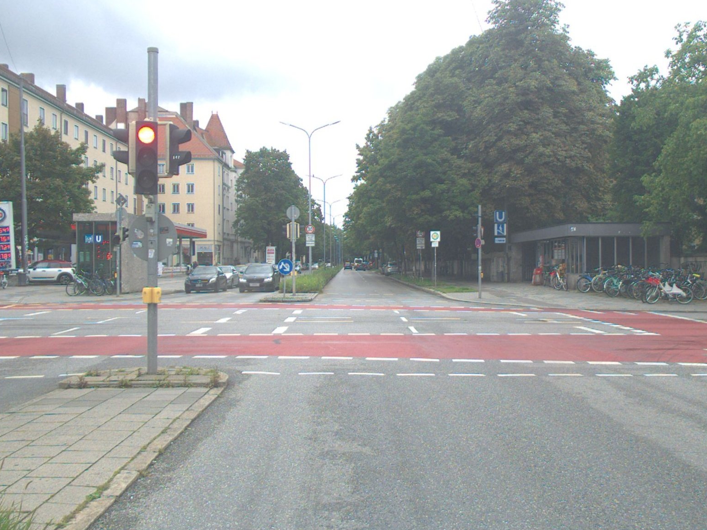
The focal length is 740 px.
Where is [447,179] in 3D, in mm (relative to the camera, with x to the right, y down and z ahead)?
(6072, -5224, 47545)

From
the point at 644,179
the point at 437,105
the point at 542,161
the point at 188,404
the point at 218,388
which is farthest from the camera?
the point at 437,105

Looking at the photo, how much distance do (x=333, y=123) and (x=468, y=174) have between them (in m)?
9.62

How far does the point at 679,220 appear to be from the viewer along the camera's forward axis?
35.1 metres

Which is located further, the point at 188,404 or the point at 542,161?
the point at 542,161

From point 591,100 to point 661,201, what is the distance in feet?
60.5

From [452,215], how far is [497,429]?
129 ft

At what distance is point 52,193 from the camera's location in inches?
1973

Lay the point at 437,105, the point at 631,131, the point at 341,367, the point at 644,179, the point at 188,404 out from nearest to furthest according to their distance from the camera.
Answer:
the point at 188,404 → the point at 341,367 → the point at 644,179 → the point at 631,131 → the point at 437,105

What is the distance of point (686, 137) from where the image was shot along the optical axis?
26.9 meters

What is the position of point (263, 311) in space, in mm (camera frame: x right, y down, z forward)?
(-2793, 1366, 23048)

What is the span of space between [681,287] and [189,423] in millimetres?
24094

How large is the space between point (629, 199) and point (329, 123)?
2038 centimetres

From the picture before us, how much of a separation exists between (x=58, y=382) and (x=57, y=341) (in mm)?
5844

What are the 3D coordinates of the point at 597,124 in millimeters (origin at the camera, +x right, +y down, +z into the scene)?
(15365, -8433, 46280)

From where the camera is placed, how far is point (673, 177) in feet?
95.3

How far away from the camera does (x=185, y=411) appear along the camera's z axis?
24.2ft

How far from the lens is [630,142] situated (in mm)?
37910

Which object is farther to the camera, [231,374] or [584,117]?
[584,117]

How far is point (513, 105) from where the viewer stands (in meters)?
45.5

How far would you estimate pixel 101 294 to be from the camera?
35295 mm

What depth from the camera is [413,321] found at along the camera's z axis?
1919 centimetres

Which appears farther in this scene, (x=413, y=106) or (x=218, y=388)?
(x=413, y=106)
